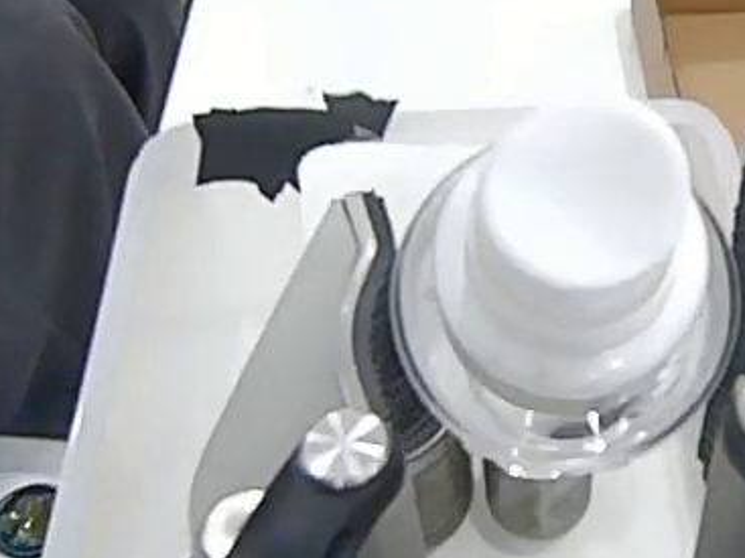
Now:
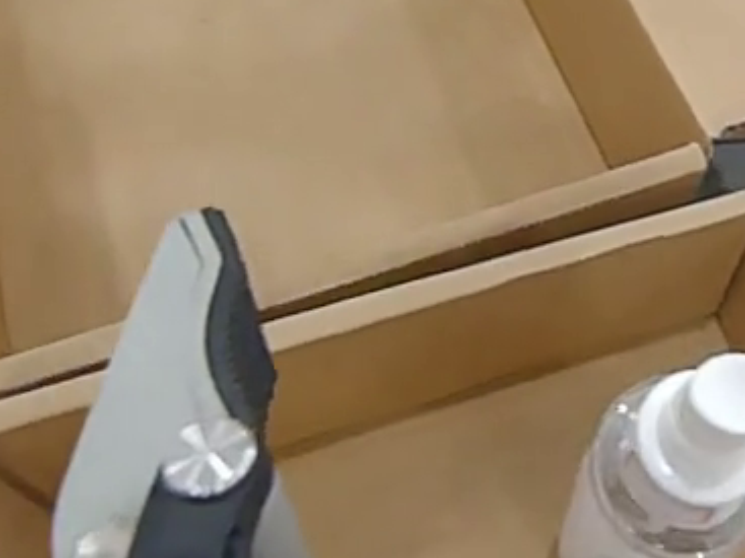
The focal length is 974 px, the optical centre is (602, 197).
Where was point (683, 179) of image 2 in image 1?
out of view
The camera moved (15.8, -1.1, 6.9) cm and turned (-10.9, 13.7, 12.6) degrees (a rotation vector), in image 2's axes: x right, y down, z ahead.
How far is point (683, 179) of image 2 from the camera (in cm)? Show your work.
Match in image 1: out of view, so can't triangulate
Depth: about 27.5 cm
